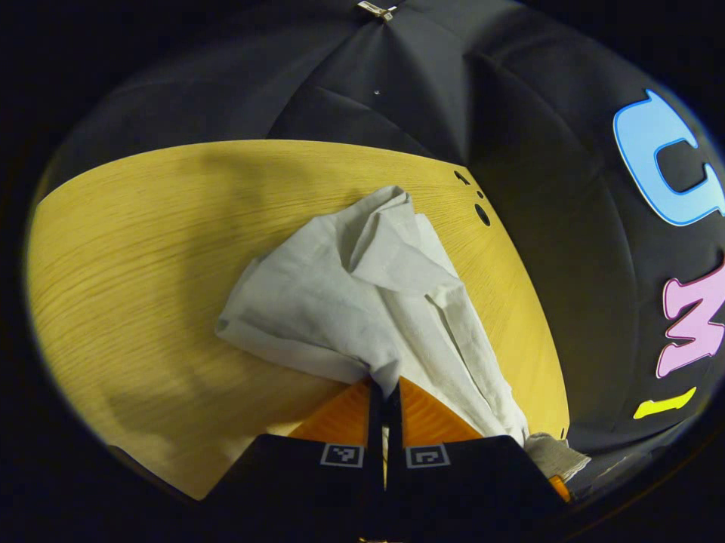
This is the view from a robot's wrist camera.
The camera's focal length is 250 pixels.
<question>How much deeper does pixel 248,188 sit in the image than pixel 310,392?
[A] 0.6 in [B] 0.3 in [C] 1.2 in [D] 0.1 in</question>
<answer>[C]</answer>
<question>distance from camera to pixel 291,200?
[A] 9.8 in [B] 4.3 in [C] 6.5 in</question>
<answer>[C]</answer>
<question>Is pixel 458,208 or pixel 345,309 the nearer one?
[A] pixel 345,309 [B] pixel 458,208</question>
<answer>[A]</answer>
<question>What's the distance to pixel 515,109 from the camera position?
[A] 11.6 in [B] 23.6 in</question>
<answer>[A]</answer>
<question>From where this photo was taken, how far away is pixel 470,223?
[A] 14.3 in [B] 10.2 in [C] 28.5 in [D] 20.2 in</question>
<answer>[A]</answer>
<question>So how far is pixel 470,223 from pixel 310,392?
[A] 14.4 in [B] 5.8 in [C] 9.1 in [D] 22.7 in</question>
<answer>[A]</answer>
